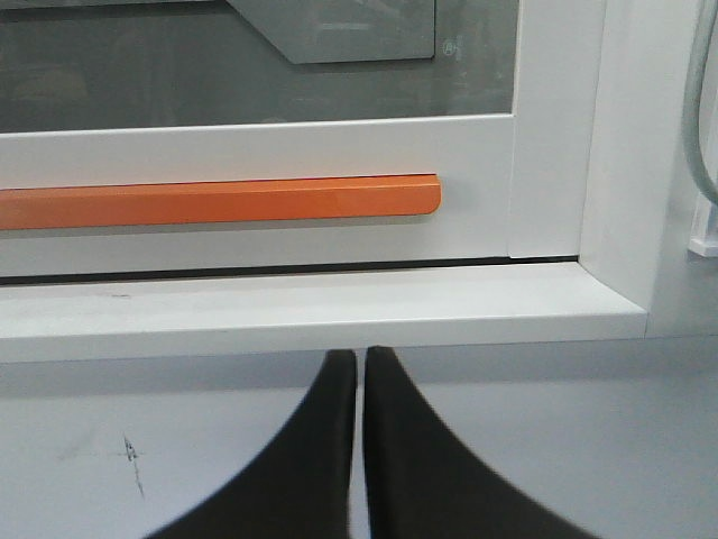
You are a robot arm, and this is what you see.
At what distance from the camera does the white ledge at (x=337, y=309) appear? 0.384 m
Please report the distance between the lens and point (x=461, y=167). 0.405 m
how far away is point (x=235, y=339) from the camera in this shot 0.373 m
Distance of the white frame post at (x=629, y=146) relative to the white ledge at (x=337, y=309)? 0.227 m
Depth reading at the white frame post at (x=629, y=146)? 0.377 m
